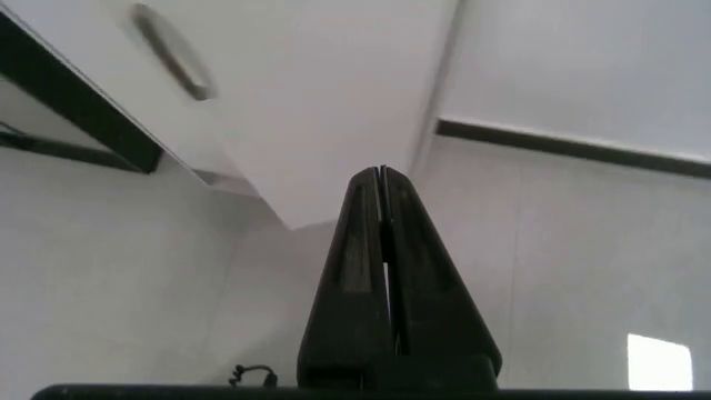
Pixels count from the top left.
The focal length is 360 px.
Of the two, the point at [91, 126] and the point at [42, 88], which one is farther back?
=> The point at [91, 126]
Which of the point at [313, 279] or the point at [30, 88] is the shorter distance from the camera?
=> The point at [30, 88]
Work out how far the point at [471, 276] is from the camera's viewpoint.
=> 0.877 m
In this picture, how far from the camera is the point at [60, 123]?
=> 0.864 m
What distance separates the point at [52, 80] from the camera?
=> 0.714 m
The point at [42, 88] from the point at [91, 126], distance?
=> 0.127 m
